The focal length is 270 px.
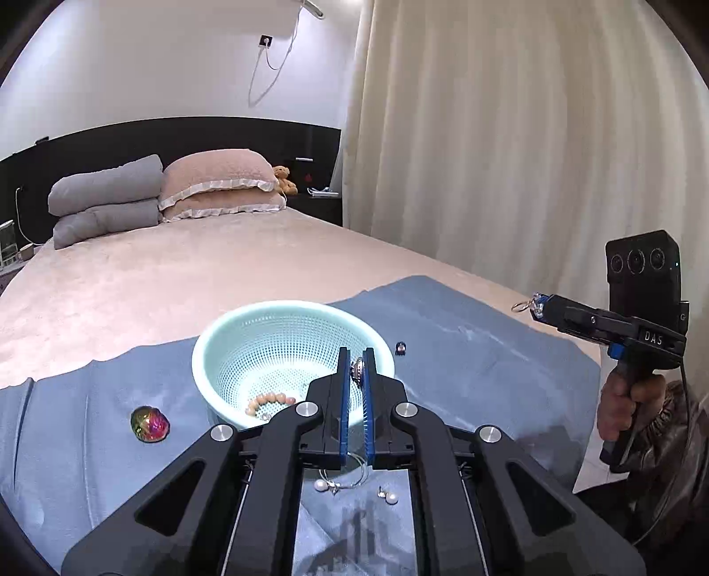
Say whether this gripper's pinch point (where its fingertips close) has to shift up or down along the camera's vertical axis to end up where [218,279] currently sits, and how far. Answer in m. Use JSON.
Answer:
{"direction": "up", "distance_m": 0.054}

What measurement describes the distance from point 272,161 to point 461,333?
5.514 feet

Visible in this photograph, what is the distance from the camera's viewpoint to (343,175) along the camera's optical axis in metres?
1.679

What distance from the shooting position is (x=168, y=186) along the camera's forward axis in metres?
1.022

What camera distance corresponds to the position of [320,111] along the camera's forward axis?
5.747ft

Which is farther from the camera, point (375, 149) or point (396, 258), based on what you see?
point (375, 149)

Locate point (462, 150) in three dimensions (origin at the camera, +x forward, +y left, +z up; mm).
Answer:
(1084, -502, 639)

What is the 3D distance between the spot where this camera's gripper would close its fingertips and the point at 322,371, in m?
0.222

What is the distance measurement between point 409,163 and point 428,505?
60.28 inches

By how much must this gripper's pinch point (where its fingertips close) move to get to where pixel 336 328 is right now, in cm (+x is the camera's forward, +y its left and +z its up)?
(20.8, 2.2, -1.6)

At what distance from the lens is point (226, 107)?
1318 millimetres

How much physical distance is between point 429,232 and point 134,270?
1.284 m

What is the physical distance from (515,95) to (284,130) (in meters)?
1.442

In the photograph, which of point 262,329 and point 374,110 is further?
point 374,110

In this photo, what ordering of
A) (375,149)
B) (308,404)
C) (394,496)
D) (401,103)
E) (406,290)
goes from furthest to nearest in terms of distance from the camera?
(375,149)
(401,103)
(406,290)
(394,496)
(308,404)

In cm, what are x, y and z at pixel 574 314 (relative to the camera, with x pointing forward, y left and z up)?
(13.2, -14.0, -1.7)

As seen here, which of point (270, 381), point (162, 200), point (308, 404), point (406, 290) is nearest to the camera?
point (308, 404)

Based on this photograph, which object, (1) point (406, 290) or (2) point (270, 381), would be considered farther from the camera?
(1) point (406, 290)

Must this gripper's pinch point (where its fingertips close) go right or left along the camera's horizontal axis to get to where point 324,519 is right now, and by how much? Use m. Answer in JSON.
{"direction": "left", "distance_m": 0.024}

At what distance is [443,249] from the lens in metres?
1.306

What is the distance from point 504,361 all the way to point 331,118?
209.1 cm

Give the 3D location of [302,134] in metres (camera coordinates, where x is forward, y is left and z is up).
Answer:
(1.706, 0.369, 1.098)

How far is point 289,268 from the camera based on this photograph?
63.7cm

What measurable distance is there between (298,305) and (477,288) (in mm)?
509

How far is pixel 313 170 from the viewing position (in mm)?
1842

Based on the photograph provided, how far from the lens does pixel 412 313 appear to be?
1.614ft

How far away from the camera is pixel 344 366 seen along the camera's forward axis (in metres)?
0.105
